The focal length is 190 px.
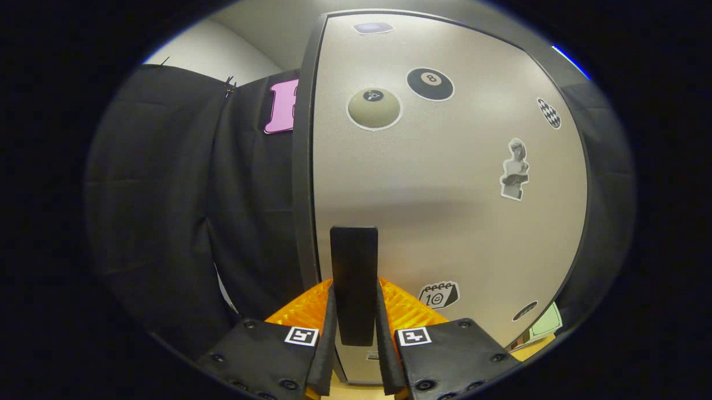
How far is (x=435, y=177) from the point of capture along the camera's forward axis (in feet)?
0.429

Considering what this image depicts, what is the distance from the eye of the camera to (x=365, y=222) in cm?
13.9

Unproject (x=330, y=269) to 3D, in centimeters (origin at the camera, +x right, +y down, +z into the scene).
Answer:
(-2.2, 6.7, 14.5)

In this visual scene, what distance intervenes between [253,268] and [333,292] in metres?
0.555

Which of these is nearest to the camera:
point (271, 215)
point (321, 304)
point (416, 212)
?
point (321, 304)

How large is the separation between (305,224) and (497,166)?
174mm

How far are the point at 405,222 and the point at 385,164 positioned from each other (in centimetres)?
5.2

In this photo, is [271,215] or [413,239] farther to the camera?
[271,215]

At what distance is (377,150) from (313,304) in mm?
131

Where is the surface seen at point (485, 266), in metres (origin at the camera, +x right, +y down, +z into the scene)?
(0.124, 0.072, 0.133)

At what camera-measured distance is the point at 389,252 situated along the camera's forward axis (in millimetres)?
140

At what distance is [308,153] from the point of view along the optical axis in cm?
13.7

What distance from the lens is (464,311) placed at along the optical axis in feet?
0.458

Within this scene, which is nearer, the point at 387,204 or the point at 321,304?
the point at 321,304

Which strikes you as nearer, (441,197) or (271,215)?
(441,197)

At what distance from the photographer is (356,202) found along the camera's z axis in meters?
0.138

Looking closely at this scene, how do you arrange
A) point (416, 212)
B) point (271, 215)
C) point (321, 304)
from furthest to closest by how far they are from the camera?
point (271, 215) > point (416, 212) > point (321, 304)

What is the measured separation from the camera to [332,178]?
138mm

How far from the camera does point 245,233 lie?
514 millimetres

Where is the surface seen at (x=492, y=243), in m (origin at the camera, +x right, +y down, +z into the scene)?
(0.125, 0.045, 0.130)

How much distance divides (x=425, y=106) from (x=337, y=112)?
7.3cm

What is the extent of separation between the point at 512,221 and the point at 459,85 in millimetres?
152

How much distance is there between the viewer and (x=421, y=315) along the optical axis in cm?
8.0
